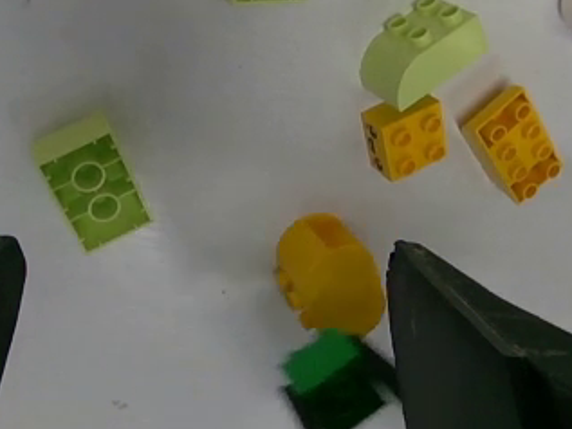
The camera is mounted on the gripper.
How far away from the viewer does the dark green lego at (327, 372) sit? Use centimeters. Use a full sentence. From where the picture was taken, the dark green lego at (327, 372) is about 30.2 centimeters away.
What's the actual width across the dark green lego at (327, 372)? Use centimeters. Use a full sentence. The breadth of the dark green lego at (327, 372) is about 3.4 centimeters.
